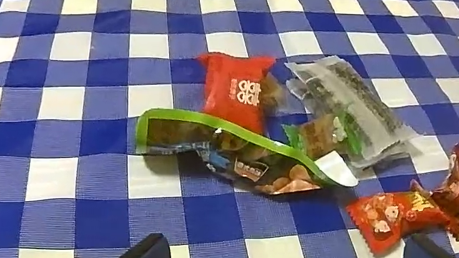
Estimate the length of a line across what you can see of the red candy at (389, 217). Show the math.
Real size ≈ 4.0 cm
Endpoints: (360, 230), (429, 200)
Size in the image = √((429 − 360)² + (230 − 200)²) = 75 px
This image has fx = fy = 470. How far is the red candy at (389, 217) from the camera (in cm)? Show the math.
Depth = focal length × real size / size in the image = 470 × 4.0 / 75 = 25.1 cm
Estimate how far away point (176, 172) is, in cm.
24.5
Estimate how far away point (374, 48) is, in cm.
35.8
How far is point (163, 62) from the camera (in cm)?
30.5
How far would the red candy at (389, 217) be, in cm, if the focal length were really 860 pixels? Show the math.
Depth = focal length × real size / size in the image = 860 × 4.0 / 75 = 45.9 cm
